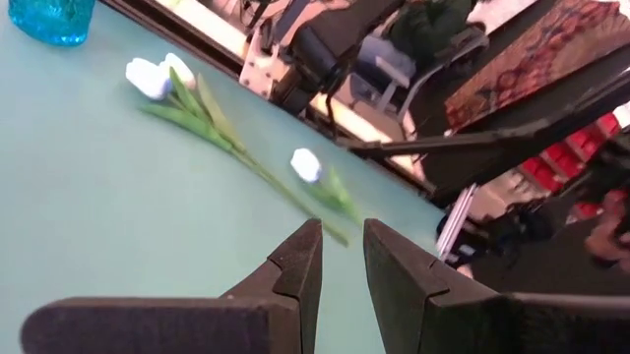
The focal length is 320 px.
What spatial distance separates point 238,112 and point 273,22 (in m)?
0.248

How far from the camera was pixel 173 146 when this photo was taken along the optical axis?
0.342m

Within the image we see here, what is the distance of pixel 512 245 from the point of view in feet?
2.447

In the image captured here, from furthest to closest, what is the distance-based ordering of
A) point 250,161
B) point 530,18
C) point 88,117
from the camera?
point 530,18, point 250,161, point 88,117

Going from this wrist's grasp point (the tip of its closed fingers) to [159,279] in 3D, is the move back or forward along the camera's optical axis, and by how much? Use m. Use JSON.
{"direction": "forward", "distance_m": 0.150}

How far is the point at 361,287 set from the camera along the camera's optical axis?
40.5cm

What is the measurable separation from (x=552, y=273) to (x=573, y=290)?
0.049 meters

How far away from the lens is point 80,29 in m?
0.324

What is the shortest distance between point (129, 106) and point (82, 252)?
0.165 m

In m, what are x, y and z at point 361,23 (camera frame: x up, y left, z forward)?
(0.208, -0.059, 0.420)

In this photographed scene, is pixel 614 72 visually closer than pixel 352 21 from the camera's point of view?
No

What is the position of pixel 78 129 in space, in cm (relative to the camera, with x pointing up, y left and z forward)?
(4.6, 21.6, 28.5)

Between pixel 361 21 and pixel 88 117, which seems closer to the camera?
pixel 88 117

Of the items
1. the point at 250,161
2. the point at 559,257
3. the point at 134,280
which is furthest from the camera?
the point at 559,257

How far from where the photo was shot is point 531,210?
71.4cm

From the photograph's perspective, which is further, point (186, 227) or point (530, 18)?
point (530, 18)

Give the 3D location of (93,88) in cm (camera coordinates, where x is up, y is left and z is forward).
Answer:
(9.1, 22.5, 31.8)

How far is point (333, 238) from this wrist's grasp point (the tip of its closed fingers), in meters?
0.317

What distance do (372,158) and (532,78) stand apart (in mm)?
2425

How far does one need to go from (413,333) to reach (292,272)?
0.092 ft

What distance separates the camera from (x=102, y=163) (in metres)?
0.283

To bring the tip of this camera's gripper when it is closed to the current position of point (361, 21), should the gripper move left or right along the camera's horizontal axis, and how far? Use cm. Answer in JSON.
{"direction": "right", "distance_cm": 4.9}

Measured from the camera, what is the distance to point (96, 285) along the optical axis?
23.1 centimetres

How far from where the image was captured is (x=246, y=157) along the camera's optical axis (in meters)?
0.398

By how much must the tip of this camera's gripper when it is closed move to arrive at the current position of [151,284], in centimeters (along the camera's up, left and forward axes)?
(-6.5, 14.3, 14.4)

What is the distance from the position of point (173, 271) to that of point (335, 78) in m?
0.311

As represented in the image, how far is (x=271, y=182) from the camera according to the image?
1.320 ft
